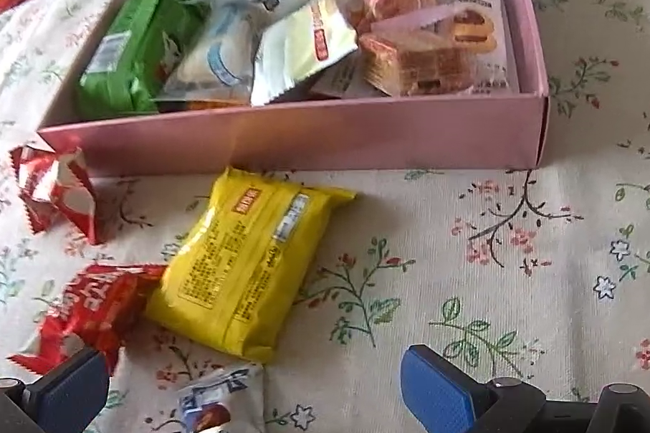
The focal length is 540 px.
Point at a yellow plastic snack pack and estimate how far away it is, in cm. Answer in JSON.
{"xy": [228, 288], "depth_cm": 21.0}
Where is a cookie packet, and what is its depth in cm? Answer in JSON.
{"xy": [54, 181], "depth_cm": 26.3}
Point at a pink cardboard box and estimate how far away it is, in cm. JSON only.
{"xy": [491, 130], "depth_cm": 19.8}
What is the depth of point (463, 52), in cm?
20.3
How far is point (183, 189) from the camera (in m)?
0.274
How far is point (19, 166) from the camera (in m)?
0.279
